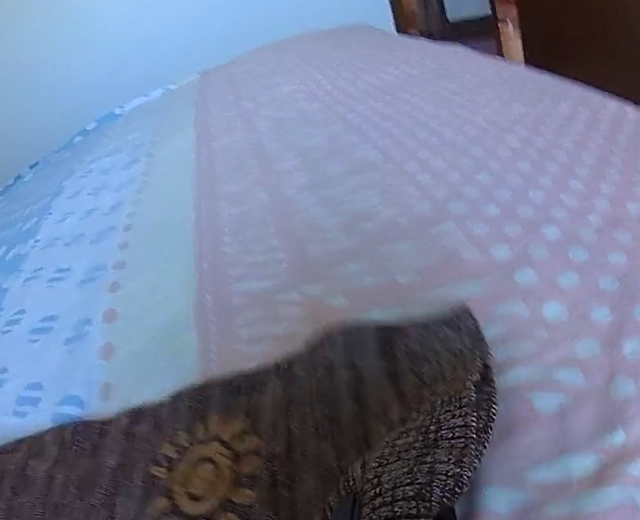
(1) Let me check the distance from the surface at x=566, y=54 to the surface at x=36, y=199. No need to be exact.
Solution: approximately 229 cm
(2) Tell me if the surface at x=36, y=199 is farther away than the surface at x=566, y=54.
Solution: no
(3) Say which is nearer to the lens: the surface at x=542, y=159 or the surface at x=176, y=24.
Solution: the surface at x=542, y=159
(4) Straight-line distance, the surface at x=538, y=438 to the surface at x=542, y=159? No need to be exact.
Solution: approximately 21 cm
(5) What's the z-distance of the surface at x=185, y=497 from the camera? No need to be exact.
Solution: approximately 17 cm
(6) Depth of the surface at x=538, y=438 from the viewer? No need to be exact.
Solution: approximately 14 cm
(7) Report the depth value at the surface at x=468, y=321. No need to be exact.
Solution: approximately 19 cm
